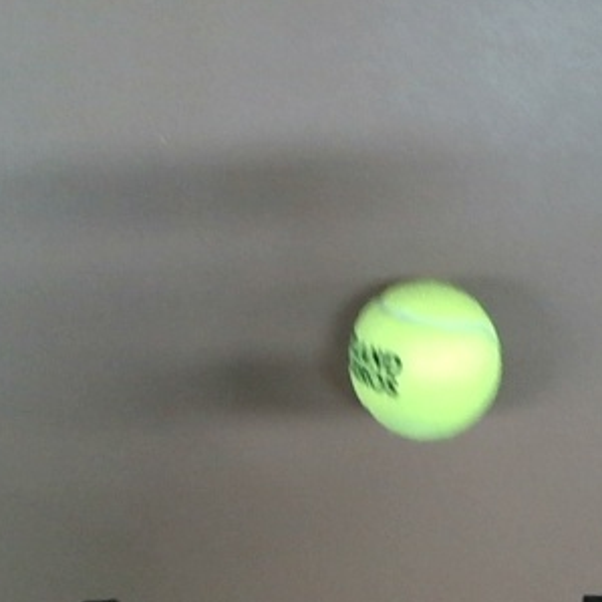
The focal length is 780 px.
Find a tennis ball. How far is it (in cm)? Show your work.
Pixel: (425, 341)
Endpoints: (424, 280), (424, 439)
Span in the image = 439 - 280 = 159 px
Real span ≈ 6.8 cm
Distance = focal length × real span / span in the image = 780 × 6.8 / 159 = 33.4 cm
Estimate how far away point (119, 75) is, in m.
0.349
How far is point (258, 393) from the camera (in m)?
0.388
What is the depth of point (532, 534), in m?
0.403
